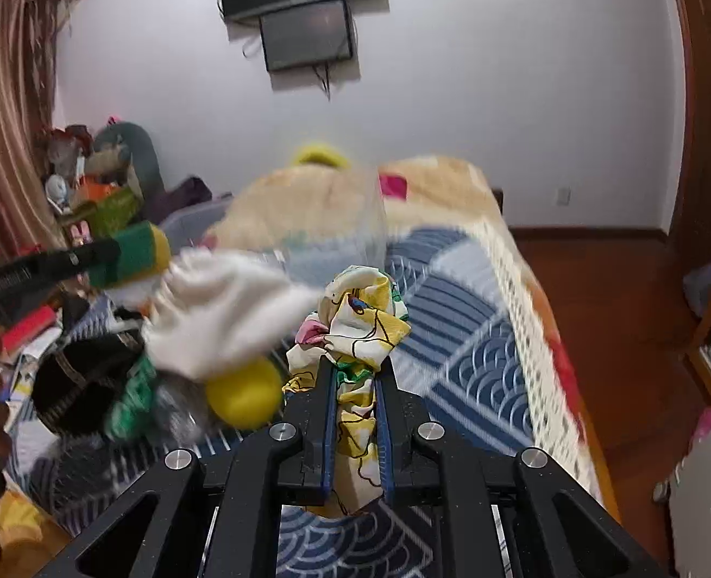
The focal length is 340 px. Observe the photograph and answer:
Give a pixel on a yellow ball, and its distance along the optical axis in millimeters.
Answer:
[246,393], 184 millimeters

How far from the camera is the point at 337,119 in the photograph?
142.7 cm

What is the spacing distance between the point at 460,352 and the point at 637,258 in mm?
1984

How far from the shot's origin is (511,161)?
1.453 metres

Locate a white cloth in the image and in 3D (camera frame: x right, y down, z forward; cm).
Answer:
(219, 317), at (-7.7, 1.6, 18.0)

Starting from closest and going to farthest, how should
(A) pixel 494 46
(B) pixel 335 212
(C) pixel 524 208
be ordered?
(B) pixel 335 212 → (A) pixel 494 46 → (C) pixel 524 208

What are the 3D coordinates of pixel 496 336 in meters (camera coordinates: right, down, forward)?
(0.095, 0.032, 0.211)

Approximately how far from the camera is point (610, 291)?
1.239 meters

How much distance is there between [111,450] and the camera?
18.7 cm

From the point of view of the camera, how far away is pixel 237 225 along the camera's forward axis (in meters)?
0.775

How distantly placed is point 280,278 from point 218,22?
5.590 ft

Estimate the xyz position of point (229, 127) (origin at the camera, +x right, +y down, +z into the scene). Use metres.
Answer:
(-0.629, -0.810, 1.461)

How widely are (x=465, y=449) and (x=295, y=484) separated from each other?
3.9 cm

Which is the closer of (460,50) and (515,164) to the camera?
(460,50)

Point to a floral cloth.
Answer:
[360,317]

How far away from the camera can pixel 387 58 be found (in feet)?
4.066

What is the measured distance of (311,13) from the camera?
1075 mm

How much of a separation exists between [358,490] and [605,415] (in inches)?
44.50

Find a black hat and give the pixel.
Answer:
(83, 382)

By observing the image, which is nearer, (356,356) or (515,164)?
(356,356)

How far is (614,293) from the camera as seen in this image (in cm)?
122.9
